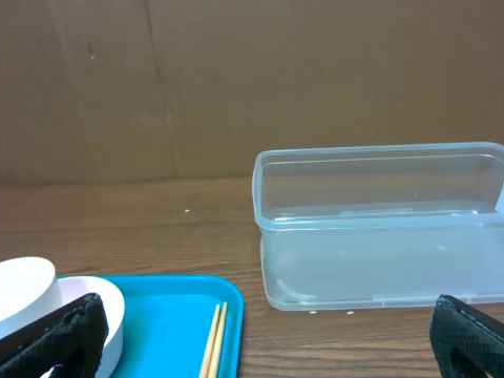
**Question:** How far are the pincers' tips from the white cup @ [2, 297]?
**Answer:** 24.3 cm

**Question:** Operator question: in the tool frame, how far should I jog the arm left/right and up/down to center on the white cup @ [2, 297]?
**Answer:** 19.0 cm to the left; 10.1 cm down

